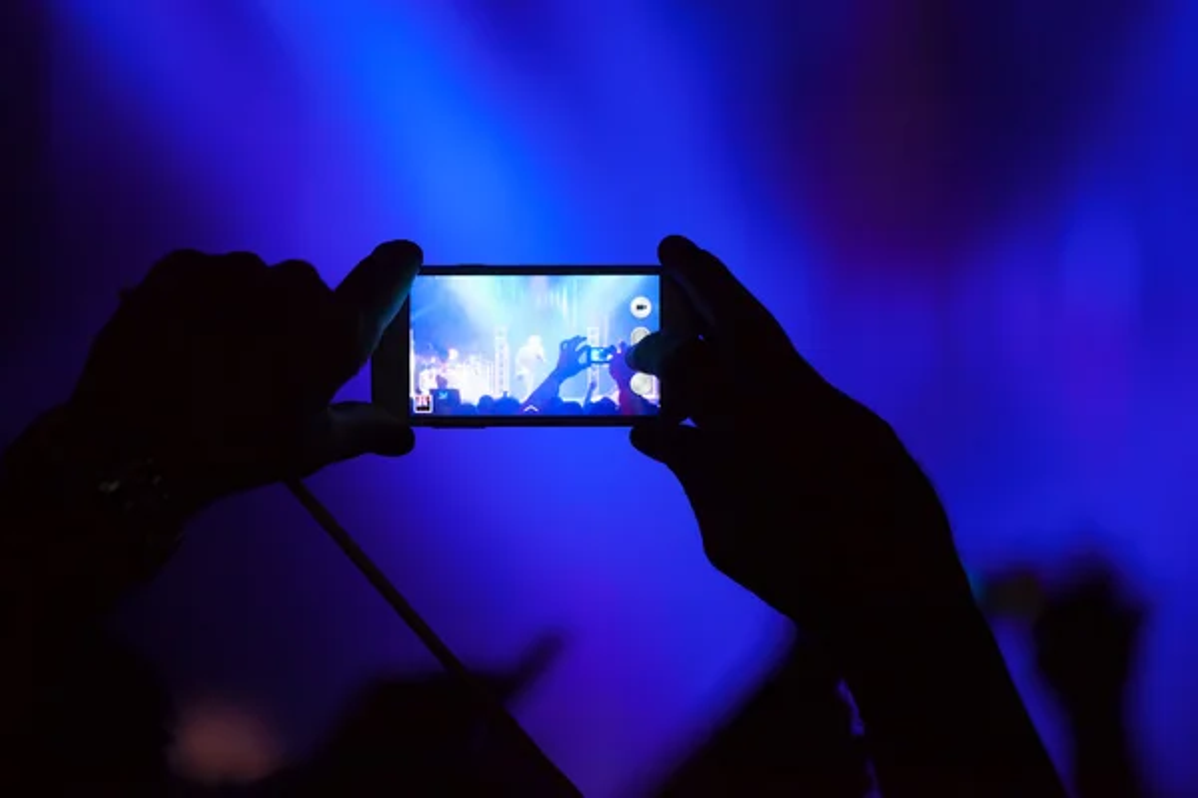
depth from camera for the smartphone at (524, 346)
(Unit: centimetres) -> 43.3 cm
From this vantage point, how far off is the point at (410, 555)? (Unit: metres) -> 0.459 m
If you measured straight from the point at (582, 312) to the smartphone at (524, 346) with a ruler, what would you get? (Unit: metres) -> 0.028 m
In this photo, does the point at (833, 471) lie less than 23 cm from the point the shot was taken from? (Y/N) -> N
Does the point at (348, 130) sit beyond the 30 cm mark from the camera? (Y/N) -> Y
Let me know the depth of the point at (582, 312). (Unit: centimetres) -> 43.4 cm
